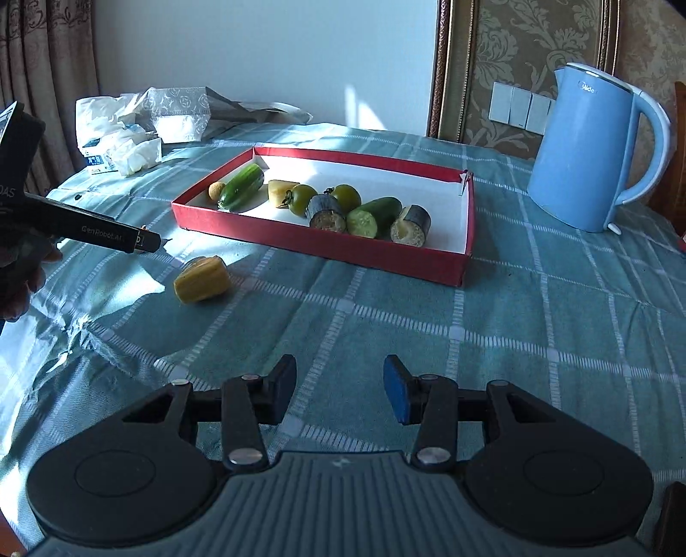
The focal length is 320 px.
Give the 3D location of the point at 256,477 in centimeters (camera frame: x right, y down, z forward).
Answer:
(-1.5, 3.5, 5.0)

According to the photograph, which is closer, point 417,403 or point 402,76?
point 417,403

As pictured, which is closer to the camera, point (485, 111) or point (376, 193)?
point (376, 193)

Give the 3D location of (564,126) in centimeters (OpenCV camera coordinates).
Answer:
(30.8, -21.9, 32.1)

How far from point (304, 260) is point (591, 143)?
1.311 ft

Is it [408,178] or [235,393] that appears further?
[408,178]

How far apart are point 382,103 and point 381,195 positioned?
473 mm

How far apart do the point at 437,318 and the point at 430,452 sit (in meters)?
0.20

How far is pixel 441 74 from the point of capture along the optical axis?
528mm

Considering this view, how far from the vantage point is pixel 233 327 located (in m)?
0.23

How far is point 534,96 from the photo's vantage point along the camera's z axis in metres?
0.49

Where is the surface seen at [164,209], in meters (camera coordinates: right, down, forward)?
(-0.228, -0.099, 0.365)

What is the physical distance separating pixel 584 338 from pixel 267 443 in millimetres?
269

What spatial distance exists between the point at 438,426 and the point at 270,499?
4.2 centimetres

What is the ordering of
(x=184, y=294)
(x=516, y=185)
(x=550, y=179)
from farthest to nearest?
(x=516, y=185) > (x=550, y=179) > (x=184, y=294)

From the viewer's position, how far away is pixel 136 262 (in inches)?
11.47

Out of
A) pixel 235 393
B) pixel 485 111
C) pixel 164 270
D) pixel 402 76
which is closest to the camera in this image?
pixel 235 393

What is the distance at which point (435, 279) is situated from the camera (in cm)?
26.7

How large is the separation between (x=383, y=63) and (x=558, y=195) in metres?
0.52

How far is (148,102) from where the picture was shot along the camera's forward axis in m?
0.52

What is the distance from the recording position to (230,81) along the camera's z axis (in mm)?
747

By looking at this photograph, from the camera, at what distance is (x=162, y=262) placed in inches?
11.53

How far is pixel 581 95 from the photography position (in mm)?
273
